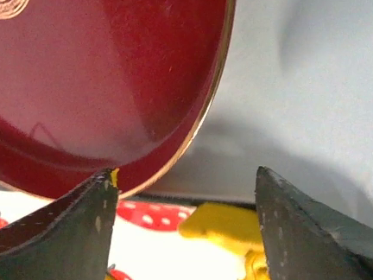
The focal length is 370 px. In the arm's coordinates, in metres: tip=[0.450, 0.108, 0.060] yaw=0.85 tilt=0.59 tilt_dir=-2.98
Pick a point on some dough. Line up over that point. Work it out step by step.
Dough: pixel (224, 226)
Going straight down, the gripper lands at: (228, 126)
Offset right in the picture ≈ 0.010 m
Offset up in the picture ≈ -0.038 m
Picture right, in the arm's axes = (cos(yaw), sin(yaw)) = (cos(0.85), sin(0.85)) = (0.660, 0.751)
Picture up, in the arm's axes = (-sin(yaw), cos(yaw)) = (-0.751, 0.660)
Move = offset right × picture right + offset up × picture up = 0.010 × (0.660, 0.751) + (-0.038) × (-0.751, 0.660) = (0.035, -0.018) m
New position = tip + move = (0.450, 0.108) + (0.035, -0.018) = (0.485, 0.090) m
Length of the move = √(0.035² + (-0.018)²) = 0.039 m
Lined up before moving (within 0.02 m)? 0.039 ≥ 0.02, so no
